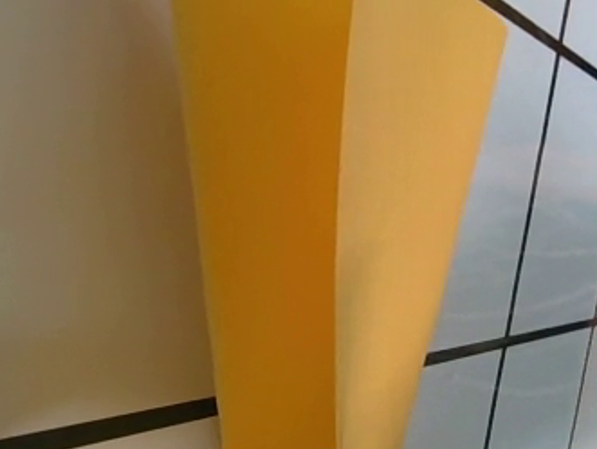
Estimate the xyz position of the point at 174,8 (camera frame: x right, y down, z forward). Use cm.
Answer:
(-1.9, -3.3, 11.0)

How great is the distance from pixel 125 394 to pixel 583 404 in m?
0.272

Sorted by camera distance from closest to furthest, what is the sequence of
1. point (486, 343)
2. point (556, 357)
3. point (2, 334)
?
point (2, 334) → point (486, 343) → point (556, 357)

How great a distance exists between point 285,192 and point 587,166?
193 mm

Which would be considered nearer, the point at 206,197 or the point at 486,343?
the point at 206,197

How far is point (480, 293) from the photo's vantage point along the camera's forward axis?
0.219m

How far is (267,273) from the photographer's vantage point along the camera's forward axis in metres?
0.121

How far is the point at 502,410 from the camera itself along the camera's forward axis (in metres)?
0.250

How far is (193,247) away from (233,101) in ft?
0.090

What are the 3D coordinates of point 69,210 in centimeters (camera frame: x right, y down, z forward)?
(-3.3, -0.2, 10.5)

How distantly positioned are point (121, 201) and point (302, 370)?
0.043m

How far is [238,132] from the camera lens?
11.4 cm

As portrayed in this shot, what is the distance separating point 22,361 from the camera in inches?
4.08

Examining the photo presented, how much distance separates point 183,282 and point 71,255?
0.91 inches

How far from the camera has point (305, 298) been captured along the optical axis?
0.409ft

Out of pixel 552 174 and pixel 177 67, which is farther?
pixel 552 174

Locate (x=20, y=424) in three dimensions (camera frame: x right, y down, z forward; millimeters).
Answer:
(-41, 29, 105)

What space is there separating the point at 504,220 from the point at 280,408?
0.398 feet

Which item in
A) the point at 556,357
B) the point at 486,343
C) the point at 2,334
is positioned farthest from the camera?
the point at 556,357

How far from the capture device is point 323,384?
0.418 feet

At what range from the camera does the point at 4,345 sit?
0.101 meters

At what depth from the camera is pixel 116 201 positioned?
4.38 inches
